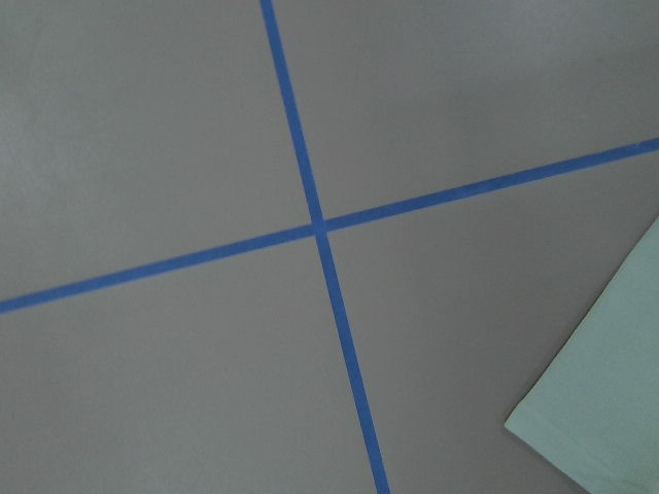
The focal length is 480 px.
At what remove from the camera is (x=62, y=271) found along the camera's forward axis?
389mm

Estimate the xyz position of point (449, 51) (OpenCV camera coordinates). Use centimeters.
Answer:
(9.9, -16.4, 39.6)

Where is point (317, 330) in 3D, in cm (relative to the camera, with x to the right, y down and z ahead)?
(-1.0, 6.5, 38.2)

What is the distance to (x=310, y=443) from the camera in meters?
0.376

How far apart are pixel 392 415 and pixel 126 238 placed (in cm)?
25.7

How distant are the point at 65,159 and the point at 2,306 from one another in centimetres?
13.0

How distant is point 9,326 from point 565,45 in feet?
1.674

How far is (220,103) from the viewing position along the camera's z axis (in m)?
0.397

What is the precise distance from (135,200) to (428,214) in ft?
0.786

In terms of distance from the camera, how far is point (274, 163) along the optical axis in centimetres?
39.2

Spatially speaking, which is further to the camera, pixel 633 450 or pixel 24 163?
pixel 24 163

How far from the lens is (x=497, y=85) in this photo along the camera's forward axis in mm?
394

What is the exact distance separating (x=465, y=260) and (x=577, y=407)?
0.466ft

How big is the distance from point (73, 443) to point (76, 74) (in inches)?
11.88

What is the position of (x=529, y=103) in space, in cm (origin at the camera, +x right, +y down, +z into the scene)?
(16.4, -12.0, 39.2)

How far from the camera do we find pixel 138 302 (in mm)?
386

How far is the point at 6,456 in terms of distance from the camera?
0.380 m

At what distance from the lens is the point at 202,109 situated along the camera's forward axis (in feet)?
1.301

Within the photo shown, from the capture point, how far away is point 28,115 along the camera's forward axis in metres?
0.398
